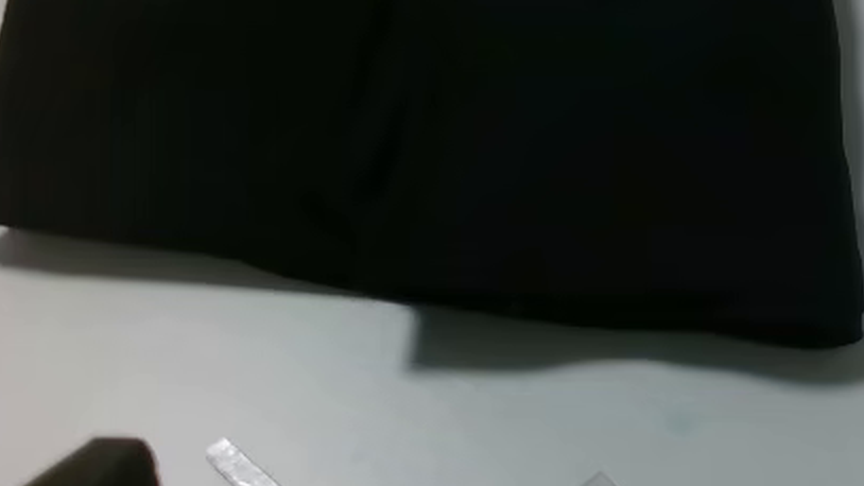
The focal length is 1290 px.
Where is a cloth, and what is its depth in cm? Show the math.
Location: (536, 96)
Opposite edges: (0, 33), (839, 116)
Apparent size = √((839 − 0)² + (116 − 33)²) = 843 px
Real size ≈ 31.4 cm
Depth = focal length × real size ÷ apparent size = 1290 × 31.4 ÷ 843 = 48.0 cm
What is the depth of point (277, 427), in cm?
43.0
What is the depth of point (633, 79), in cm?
46.5
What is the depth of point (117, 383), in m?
0.443
